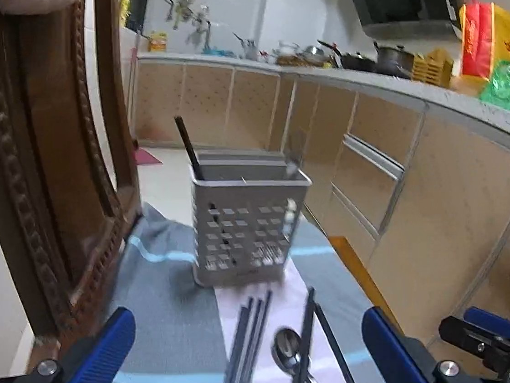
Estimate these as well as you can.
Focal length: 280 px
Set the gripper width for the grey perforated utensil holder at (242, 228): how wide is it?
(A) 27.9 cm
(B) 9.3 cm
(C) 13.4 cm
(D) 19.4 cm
C
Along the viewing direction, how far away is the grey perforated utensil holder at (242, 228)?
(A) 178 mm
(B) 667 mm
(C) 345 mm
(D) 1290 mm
C
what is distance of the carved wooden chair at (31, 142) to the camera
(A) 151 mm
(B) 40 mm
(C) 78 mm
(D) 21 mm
A
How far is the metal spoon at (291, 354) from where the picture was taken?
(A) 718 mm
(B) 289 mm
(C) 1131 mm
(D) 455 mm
B
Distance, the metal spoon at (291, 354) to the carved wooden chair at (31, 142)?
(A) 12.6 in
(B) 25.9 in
A
